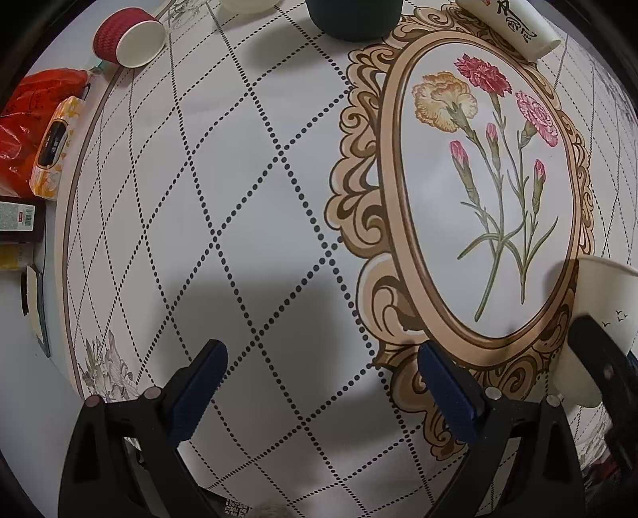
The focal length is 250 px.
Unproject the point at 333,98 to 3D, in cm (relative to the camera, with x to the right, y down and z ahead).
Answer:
(0.8, -10.6, 12.4)

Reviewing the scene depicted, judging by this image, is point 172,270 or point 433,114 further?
point 172,270

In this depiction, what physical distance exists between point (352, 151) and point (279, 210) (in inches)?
2.09

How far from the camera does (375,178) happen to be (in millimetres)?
123

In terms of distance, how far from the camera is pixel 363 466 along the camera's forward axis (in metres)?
0.128

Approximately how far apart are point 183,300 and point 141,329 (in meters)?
0.057

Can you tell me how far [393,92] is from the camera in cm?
11.9

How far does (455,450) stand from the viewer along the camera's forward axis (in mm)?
120

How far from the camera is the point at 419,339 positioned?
0.405 feet

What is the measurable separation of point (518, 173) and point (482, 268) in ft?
0.234

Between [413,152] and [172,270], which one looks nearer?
[413,152]

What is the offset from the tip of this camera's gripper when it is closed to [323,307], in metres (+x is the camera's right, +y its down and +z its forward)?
(0.001, -0.014, -0.001)

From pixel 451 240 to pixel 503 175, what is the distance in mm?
59

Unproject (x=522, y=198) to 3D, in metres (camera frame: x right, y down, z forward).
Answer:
(0.126, -0.044, 0.110)

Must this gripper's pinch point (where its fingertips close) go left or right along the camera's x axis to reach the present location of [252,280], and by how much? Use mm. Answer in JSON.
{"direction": "left", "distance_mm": 39}

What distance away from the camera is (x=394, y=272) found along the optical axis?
12.5 centimetres

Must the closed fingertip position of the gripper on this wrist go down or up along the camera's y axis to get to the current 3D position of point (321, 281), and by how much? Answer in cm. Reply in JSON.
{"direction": "up", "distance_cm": 2.8}

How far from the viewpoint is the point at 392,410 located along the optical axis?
0.126 metres

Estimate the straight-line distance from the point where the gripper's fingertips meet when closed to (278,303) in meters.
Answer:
0.029

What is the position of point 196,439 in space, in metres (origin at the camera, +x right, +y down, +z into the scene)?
(-0.105, 0.143, 0.147)

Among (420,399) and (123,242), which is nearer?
(420,399)

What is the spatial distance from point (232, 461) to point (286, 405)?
3.46 inches

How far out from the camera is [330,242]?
12.8 cm

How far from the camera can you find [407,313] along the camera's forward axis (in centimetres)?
12.4

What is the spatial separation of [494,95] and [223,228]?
0.211m
